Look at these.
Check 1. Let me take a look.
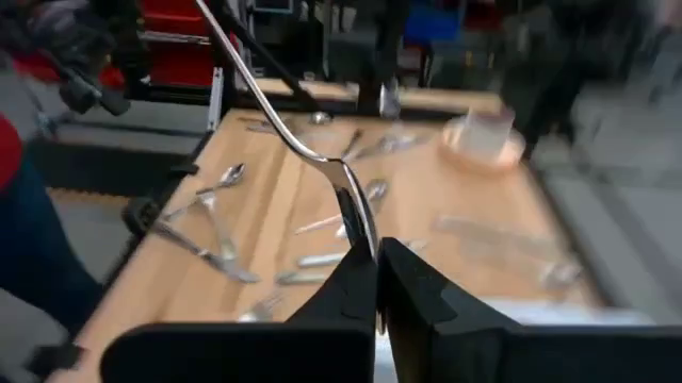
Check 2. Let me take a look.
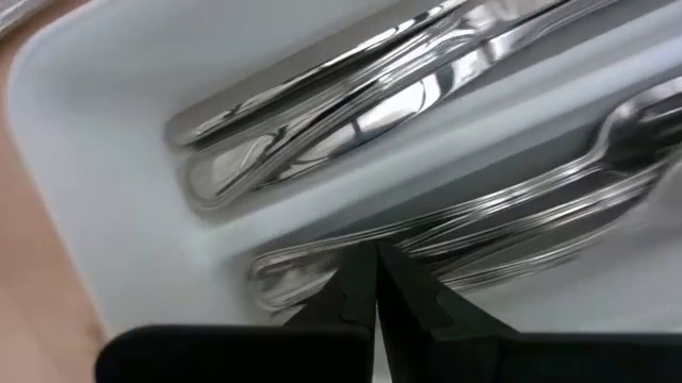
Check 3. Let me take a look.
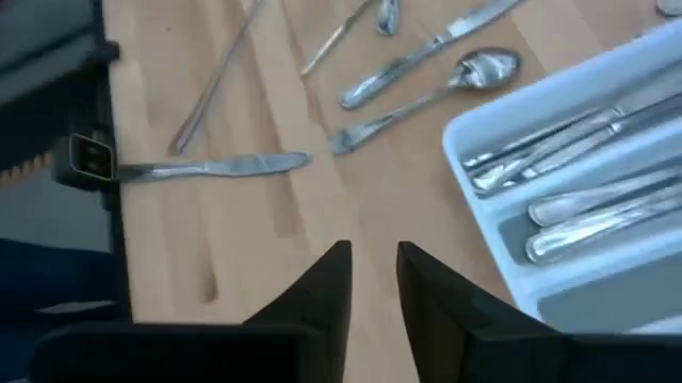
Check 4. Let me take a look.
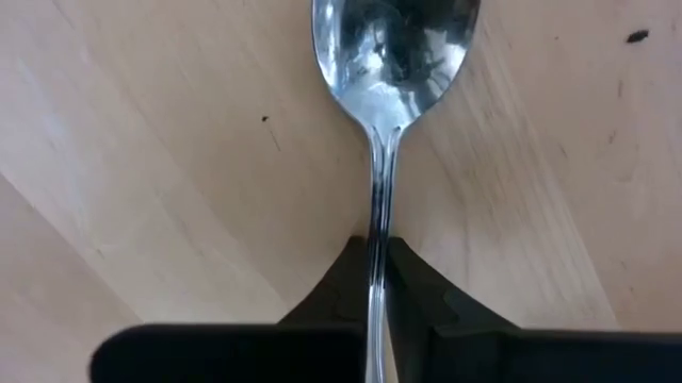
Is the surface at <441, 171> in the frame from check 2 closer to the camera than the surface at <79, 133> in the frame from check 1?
yes

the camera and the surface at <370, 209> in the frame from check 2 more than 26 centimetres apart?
no

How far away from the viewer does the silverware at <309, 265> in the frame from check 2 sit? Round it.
12 centimetres

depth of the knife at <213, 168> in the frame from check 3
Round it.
34 centimetres

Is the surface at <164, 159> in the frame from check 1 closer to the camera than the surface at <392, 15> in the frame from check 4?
no

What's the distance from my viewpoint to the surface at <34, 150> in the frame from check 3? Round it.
169 centimetres

